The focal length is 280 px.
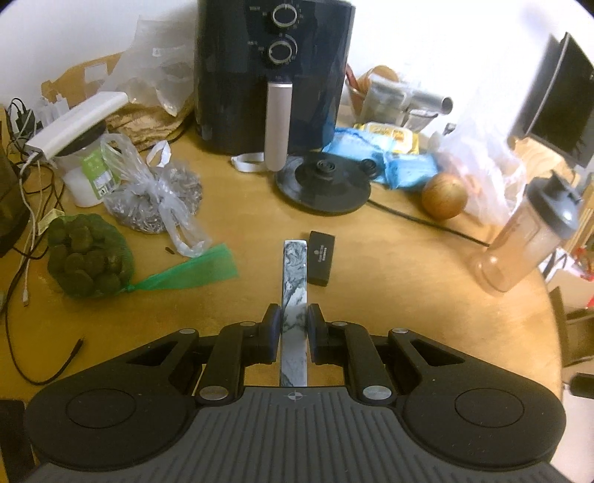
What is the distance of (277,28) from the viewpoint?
27.4 centimetres

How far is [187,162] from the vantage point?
42.4cm

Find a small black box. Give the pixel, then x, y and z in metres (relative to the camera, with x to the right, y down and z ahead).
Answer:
[322, 257], at (0.032, 0.011, 0.316)

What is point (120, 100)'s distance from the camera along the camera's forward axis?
30.0 centimetres

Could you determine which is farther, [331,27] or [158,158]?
[158,158]

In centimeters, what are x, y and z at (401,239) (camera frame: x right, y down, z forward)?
(15.2, -1.1, 37.2)

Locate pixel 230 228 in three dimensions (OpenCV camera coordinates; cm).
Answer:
(-8.2, -2.4, 34.7)

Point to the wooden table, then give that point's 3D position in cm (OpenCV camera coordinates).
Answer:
(390, 282), at (11.8, 4.3, 32.4)

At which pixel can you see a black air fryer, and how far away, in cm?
[275, 74], 32.7 cm

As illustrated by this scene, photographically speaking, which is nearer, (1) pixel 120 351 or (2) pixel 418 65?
(1) pixel 120 351

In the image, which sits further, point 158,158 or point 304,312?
point 158,158

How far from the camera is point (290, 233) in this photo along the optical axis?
0.352 metres

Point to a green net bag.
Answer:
(87, 262)

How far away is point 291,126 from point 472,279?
1.183ft

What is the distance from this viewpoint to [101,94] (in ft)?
0.988

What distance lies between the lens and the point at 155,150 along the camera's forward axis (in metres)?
0.421

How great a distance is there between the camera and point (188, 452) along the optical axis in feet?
0.130

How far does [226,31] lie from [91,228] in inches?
12.00

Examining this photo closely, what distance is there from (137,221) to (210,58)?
0.251 m

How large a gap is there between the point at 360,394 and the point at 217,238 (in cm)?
30.3

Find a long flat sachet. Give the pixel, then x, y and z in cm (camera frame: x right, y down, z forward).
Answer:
[294,282], at (0.0, 1.8, 14.3)

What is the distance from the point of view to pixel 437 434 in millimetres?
41
